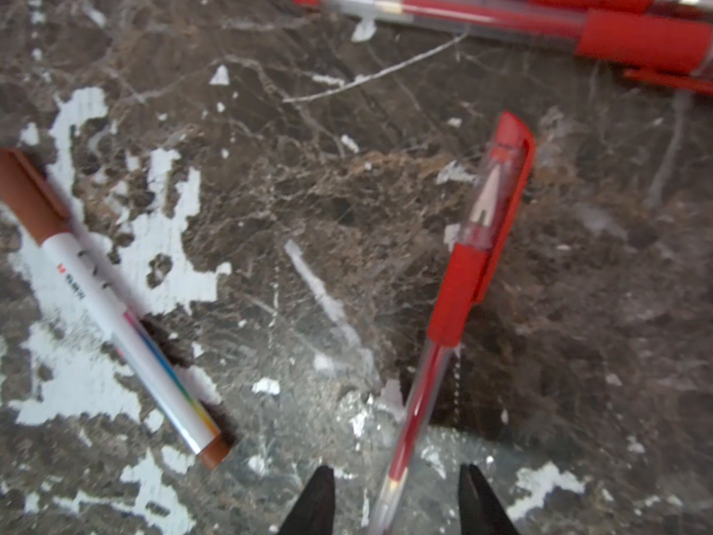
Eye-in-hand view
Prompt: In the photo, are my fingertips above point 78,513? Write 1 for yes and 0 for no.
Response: 1

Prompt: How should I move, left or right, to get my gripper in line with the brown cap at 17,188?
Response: Left

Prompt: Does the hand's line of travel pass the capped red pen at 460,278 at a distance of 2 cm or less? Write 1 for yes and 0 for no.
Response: 0

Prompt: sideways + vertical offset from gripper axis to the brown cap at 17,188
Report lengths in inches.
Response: 5.5 in to the left, then 2.0 in up

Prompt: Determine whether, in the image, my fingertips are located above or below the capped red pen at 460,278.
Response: Below

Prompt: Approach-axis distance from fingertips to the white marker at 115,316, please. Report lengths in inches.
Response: 1.8 in

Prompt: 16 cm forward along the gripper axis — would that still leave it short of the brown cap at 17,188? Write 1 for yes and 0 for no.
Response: 0

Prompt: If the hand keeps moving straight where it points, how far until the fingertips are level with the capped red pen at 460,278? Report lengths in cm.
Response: 2.8 cm

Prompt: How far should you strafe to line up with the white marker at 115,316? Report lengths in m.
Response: 0.101 m to the left

